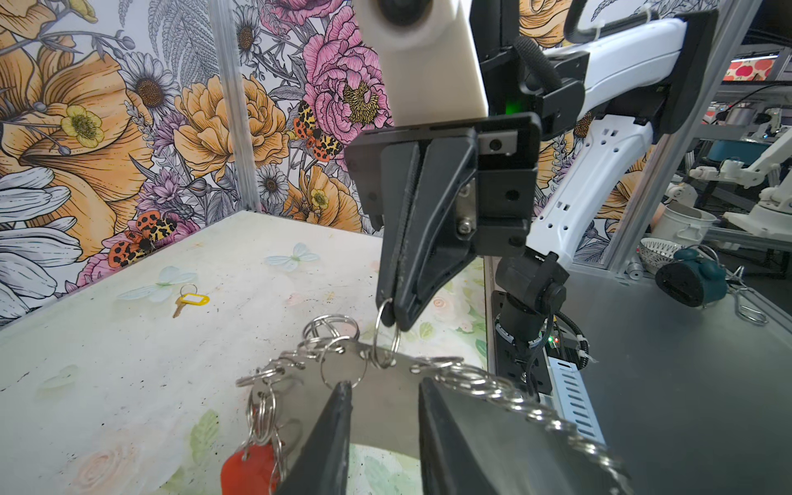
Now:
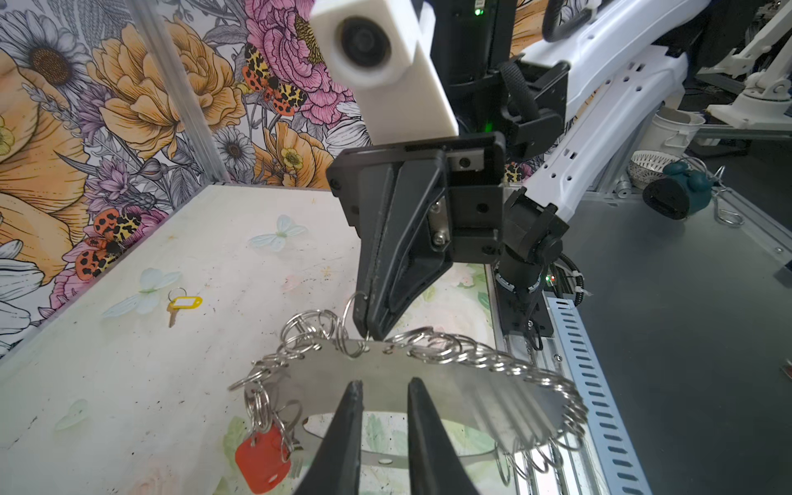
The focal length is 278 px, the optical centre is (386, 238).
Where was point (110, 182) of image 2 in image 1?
[162, 188]
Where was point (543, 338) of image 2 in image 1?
[541, 394]
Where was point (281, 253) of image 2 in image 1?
[291, 273]
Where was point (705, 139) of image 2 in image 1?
[724, 242]
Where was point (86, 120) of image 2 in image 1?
[161, 137]
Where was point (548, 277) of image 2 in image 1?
[551, 337]
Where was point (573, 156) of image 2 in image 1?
[566, 208]
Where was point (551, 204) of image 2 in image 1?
[551, 253]
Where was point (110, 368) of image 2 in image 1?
[109, 343]
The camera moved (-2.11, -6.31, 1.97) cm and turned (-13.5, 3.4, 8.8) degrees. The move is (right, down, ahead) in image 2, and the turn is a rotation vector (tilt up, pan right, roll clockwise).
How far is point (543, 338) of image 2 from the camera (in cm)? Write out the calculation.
Match in image 1: (541, 394)
Lens distortion: small, but non-square pixels can throw off triangulation
Depth ≈ 39.9 cm
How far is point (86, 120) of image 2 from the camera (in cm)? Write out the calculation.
Match in image 1: (161, 137)
Lens distortion: small
Without the rotation = (161, 137) rotated by (13.5, -3.4, -8.8) degrees = (83, 92)
Shift in y = 92 − 120 = -28 px
Pixels from centre = 92 − 238 = -146 px
Depth = (focal length × move down − pixels from centre × move ahead) ÷ shift = (278 × (-6.31) − (-146) × 1.97) ÷ (-28) = (-1754.18 − (-287.62)) ÷ (-28) = -1466.56 ÷ (-28) = 52.4 cm
